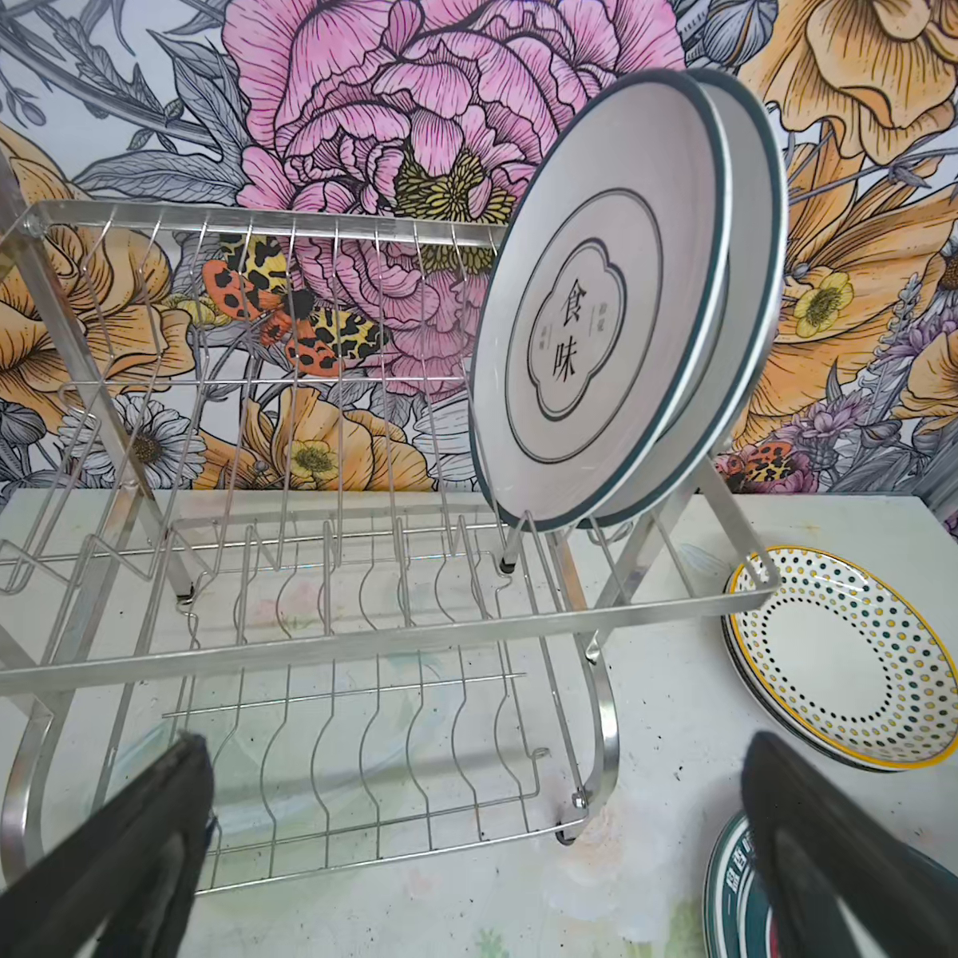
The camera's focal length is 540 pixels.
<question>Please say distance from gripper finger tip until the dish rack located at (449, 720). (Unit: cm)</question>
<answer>about 39.6 cm</answer>
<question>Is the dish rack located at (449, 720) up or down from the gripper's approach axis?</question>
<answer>down</answer>
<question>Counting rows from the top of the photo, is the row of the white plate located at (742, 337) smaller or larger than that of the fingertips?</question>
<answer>smaller</answer>
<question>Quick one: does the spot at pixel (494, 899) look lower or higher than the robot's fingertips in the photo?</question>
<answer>lower</answer>
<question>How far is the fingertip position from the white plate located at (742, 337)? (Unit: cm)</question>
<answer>about 13.7 cm</answer>
